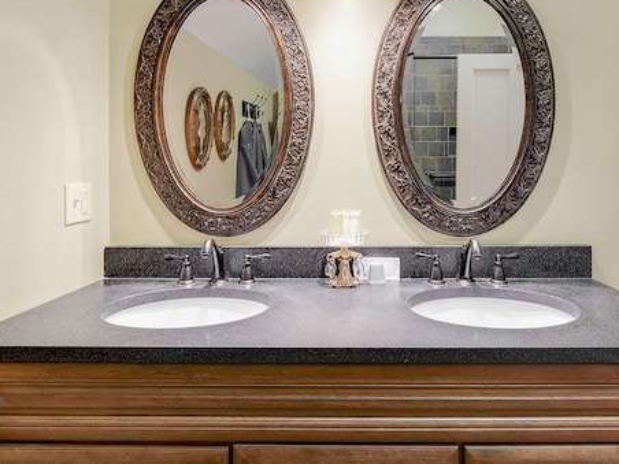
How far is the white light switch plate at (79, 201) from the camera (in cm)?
146.5
